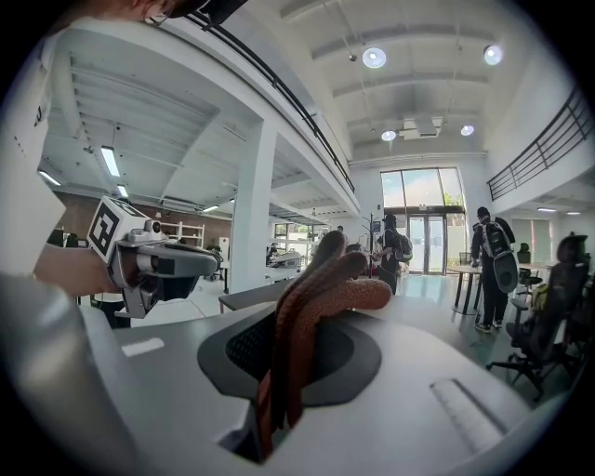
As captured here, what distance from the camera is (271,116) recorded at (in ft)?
4.238

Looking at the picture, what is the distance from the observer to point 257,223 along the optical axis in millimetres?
1195

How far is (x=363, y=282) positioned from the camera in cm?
8.1

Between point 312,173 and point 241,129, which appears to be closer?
point 241,129

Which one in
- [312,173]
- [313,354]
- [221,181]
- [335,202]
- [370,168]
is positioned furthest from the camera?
[370,168]

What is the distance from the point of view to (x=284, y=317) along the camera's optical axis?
0.082m

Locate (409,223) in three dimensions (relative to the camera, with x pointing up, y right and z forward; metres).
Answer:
(0.416, 4.622, 4.784)

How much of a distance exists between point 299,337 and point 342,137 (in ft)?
20.103

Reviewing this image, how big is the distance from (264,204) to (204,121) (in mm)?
1497

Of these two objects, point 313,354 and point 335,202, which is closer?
point 313,354

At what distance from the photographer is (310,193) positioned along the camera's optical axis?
4.175m

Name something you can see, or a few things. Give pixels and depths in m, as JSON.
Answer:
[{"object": "cloth", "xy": [323, 285], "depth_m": 0.076}]

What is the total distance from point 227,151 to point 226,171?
28.39 inches

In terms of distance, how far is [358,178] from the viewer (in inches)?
228.57

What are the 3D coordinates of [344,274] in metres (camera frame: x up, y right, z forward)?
(-0.023, 0.027, 0.074)

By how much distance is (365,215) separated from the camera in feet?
18.275

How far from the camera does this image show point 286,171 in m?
2.892

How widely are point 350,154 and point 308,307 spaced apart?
6.809 metres
